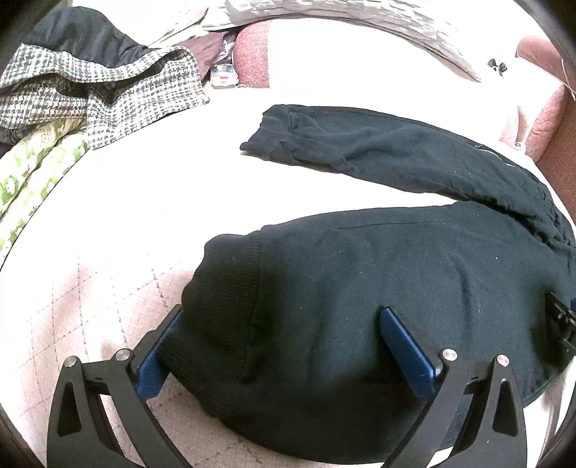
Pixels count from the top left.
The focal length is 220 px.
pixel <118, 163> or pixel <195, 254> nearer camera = pixel <195, 254>
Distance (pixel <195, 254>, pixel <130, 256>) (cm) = 6
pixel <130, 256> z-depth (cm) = 13
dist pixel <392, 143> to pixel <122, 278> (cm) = 27
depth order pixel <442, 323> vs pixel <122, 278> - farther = pixel <122, 278>
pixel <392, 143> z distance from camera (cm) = 20
